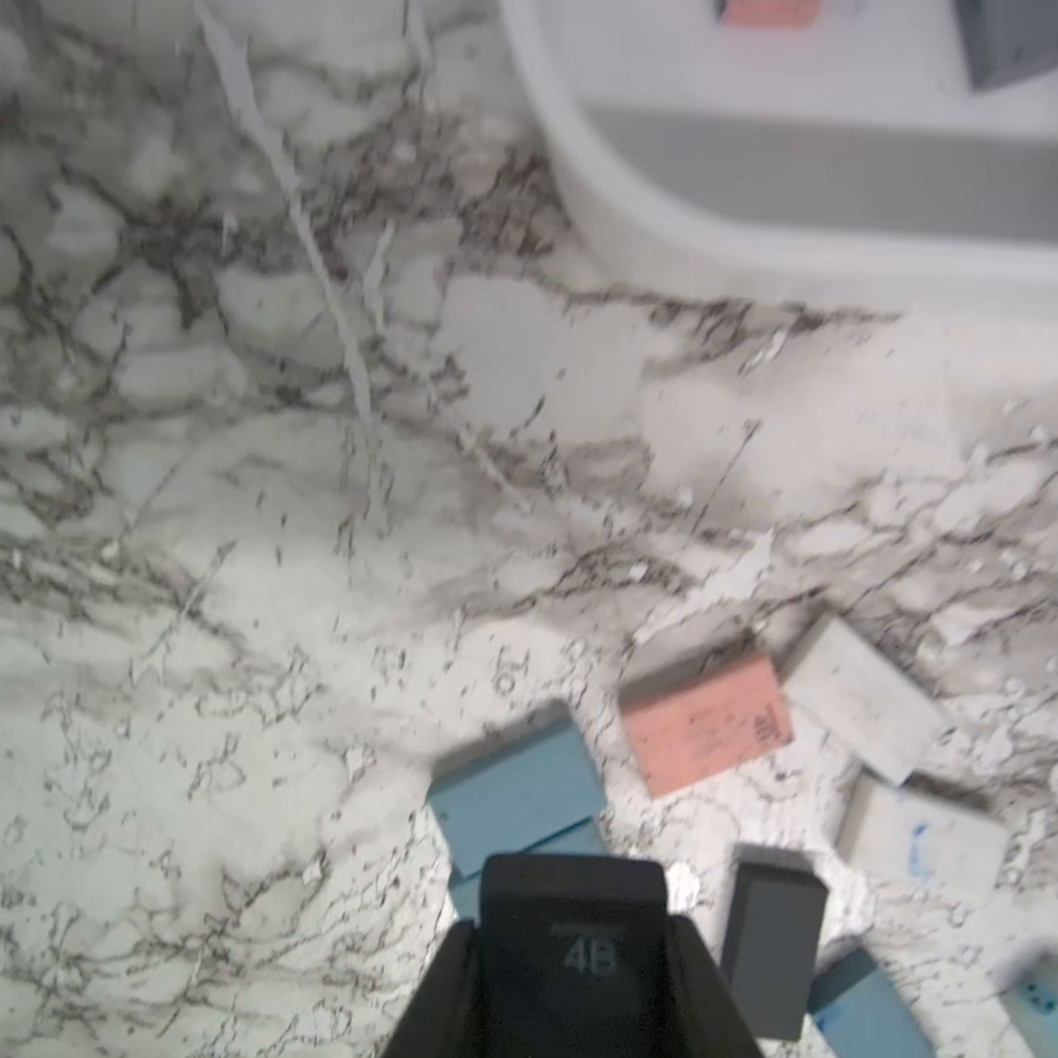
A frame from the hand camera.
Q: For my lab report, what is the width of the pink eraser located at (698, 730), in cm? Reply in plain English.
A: The breadth of the pink eraser located at (698, 730) is about 2.4 cm.
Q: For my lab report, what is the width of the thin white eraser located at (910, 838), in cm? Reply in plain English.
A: The breadth of the thin white eraser located at (910, 838) is about 2.4 cm.
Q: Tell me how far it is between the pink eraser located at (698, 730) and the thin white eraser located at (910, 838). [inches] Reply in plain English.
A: The direct distance between the pink eraser located at (698, 730) and the thin white eraser located at (910, 838) works out to 2.7 in.
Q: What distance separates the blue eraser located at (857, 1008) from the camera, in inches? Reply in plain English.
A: The blue eraser located at (857, 1008) has a depth from the camera of 7.4 in.
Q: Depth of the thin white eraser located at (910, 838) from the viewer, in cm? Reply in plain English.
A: The range from the camera to the thin white eraser located at (910, 838) is 18.6 cm.
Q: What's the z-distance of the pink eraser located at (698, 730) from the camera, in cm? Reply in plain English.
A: From where the picture was taken, the pink eraser located at (698, 730) is about 17.7 cm away.
